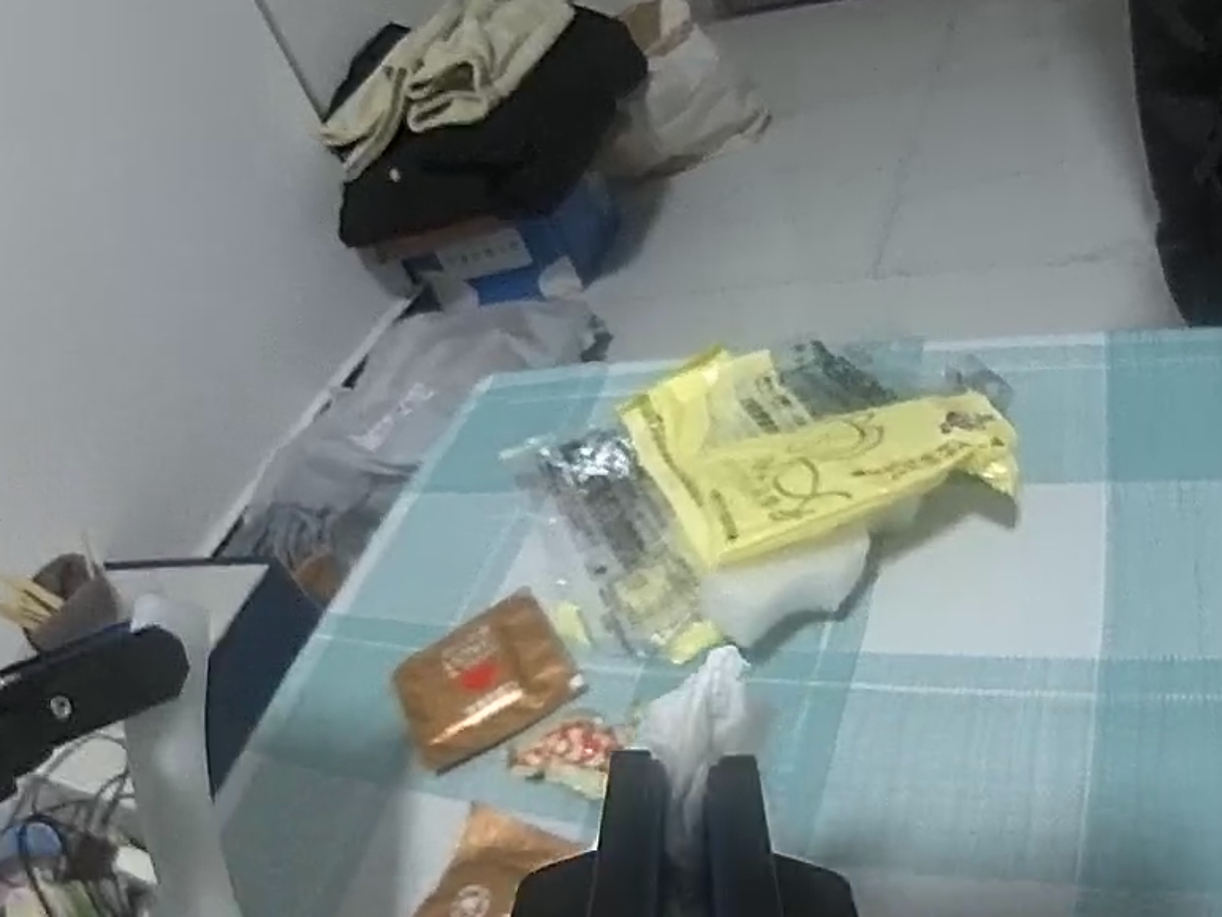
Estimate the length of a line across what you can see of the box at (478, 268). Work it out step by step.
Real size: about 36.7 cm
Endpoints: (401, 293), (618, 223)
Apparent size = sqrt((618 - 401)^2 + (293 - 223)^2) = 228 px
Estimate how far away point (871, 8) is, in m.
2.095
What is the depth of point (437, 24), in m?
1.269
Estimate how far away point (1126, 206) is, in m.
1.167
